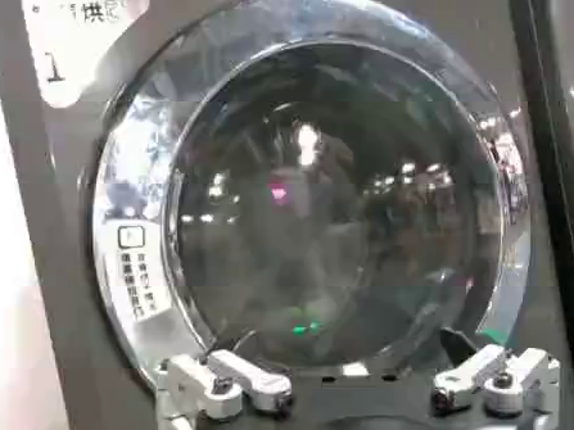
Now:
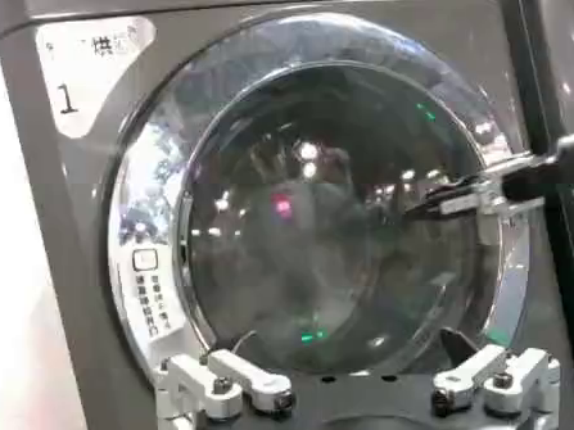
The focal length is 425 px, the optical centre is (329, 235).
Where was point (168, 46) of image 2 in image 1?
[162, 16]
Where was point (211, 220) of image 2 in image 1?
[202, 204]
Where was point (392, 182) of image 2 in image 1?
[391, 174]
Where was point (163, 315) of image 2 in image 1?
[149, 295]
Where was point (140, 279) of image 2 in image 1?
[126, 256]
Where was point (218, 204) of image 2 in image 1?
[210, 188]
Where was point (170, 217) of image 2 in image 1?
[159, 193]
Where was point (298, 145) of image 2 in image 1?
[295, 131]
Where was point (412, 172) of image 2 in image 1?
[412, 166]
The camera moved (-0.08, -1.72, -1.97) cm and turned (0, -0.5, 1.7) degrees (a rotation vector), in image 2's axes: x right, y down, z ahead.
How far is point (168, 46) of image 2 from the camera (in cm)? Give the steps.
In image 1: (162, 16)
Lens distortion: small
With the camera's turn undone = (162, 16) rotated by (0, 0.5, -1.7) degrees = (160, 22)
Disparity in y = 22 - 46 = -24 px
Pixels from centre = 22 - 235 = -213 px
Depth = (focal length * move down - pixels from centre * move ahead) / disparity = (425 * (-1.72) - (-213) * (-1.97)) / (-24) = (-731 - 419.61) / (-24) = -1150.61 / (-24) = 47.9 cm
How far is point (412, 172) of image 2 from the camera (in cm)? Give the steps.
In image 1: (412, 166)
Lens distortion: small
With the camera's turn undone = (412, 166) rotated by (0, 0.5, -1.7) degrees = (414, 163)
Disparity in y = 163 - 172 = -9 px, too small to triangulate
Depth by eye ~ 57.8 cm
